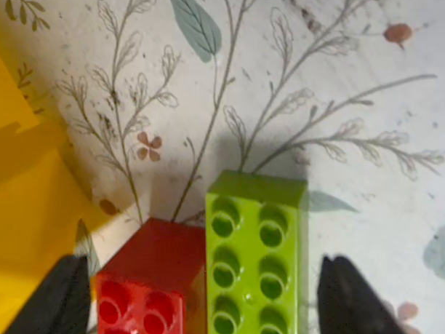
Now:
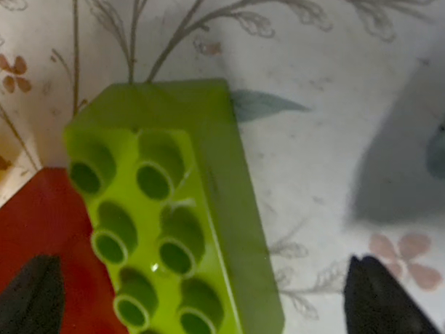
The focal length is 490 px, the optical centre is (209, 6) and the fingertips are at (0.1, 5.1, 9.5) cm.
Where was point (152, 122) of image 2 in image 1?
[271, 199]
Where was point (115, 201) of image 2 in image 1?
[229, 246]
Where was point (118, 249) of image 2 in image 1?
[229, 278]
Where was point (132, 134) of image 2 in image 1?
[258, 203]
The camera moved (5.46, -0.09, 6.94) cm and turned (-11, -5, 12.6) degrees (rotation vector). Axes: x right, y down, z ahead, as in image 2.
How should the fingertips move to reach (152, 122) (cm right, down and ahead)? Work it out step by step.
Match in image 1: (271, 199)
Lens distortion: small
With the camera's turn undone = (271, 199) rotated by (11, 5, -12.6) degrees = (340, 78)
Disparity in x = 340 − 152 = 188 px
Pixels from centre = 340 − 209 = 131 px
Depth = (focal length × move right − pixels from centre × move ahead) ÷ disparity = (490 × 5.46 − 131 × 6.94) ÷ 188 = (2675.4 − 909.14) ÷ 188 = 1766.26 ÷ 188 = 9.4 cm
Right of the camera = (x − centre x) × depth ÷ focal length = (152 − 209) × 9.4 ÷ 490 = -1.1 cm
Down from the camera = (y − centre y) × depth ÷ focal length = (122 − 6) × 9.4 ÷ 490 = 2.2 cm
From the fingertips = (right, down, depth) − fingertips = (-1.1, 2.2, 9.4) − (0.1, 5.1, 9.5) = (-1.2, -2.9, -0.1) cm
Between the fingers? no
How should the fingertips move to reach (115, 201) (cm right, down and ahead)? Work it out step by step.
Match in image 1: (229, 246)
Lens distortion: small
With the camera's turn undone = (229, 246) rotated by (11, 5, -12.6) degrees = (308, 127)
Disparity in x = 308 − 115 = 193 px
Pixels from centre = 308 − 209 = 99 px
Depth = (focal length × move right − pixels from centre × move ahead) ÷ disparity = (490 × 5.46 − 99 × 6.94) ÷ 193 = (2675.4 − 687.06) ÷ 193 = 1988.34 ÷ 193 = 10.3 cm
Right of the camera ≈ -2.0 cm
Down from the camera ≈ 3.8 cm
From the fingertips = (right, down, depth) − fingertips = (-2.0, 3.8, 10.3) − (0.1, 5.1, 9.5) = (-2.1, -1.3, 0.8) cm
Between the fingers? maybe
